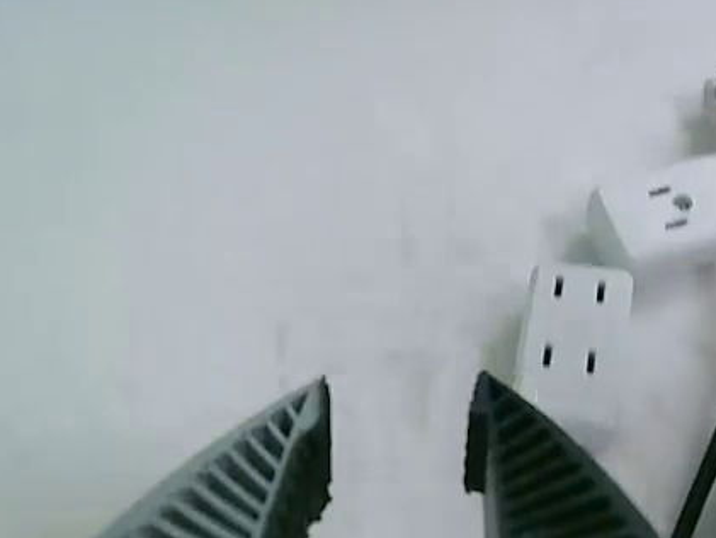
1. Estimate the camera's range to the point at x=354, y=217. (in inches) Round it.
Looks like 11 inches.
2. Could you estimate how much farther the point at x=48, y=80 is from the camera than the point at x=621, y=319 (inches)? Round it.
Looks like 6 inches.
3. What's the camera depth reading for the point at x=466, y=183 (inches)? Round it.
Around 11 inches.
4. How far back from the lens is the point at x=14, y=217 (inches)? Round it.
Roughly 13 inches.
